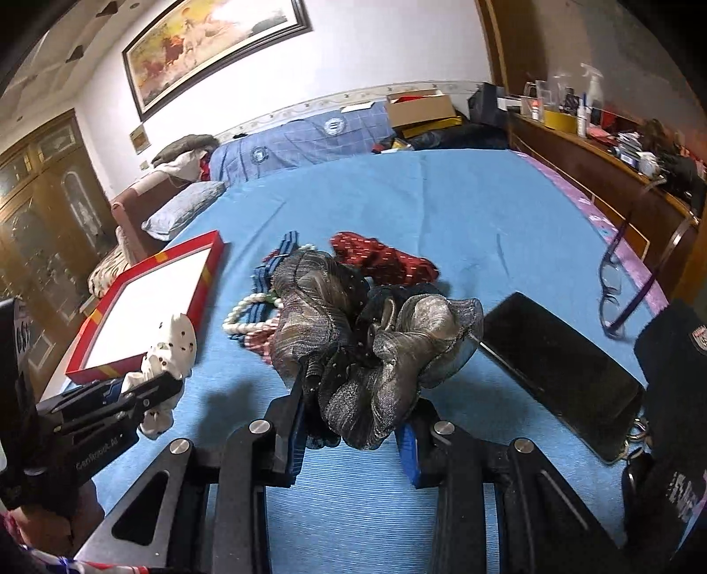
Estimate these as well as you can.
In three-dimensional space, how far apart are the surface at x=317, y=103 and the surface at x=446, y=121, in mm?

about 1002 millimetres

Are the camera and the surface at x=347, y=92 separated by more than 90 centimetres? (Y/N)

Y

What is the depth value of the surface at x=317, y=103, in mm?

about 1526 millimetres

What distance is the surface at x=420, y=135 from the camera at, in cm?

about 110.6 centimetres

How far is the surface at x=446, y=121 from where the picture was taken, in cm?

about 104.8 centimetres

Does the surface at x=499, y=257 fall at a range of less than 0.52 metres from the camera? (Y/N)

Y

